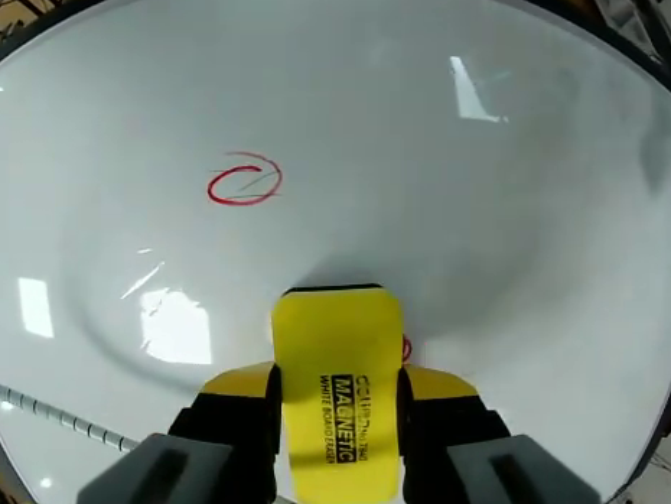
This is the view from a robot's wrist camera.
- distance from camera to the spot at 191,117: 13.4 centimeters.
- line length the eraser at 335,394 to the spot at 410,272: 7.1 centimeters.
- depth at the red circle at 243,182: 13.7 centimeters.
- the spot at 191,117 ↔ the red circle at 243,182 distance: 4.8 centimeters.
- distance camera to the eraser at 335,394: 9.9 centimeters.
